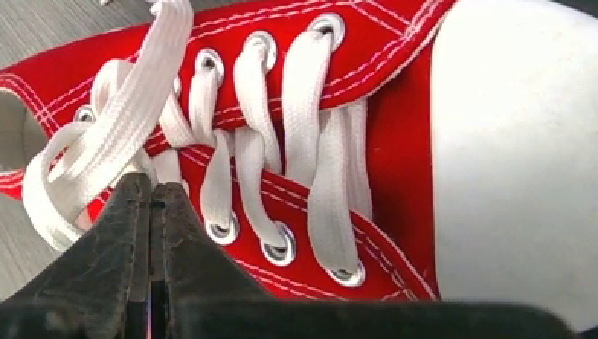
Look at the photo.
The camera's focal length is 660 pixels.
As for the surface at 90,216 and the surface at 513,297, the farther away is the surface at 90,216.
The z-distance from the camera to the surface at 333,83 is 132 mm.
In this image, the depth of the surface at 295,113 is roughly 138 mm.
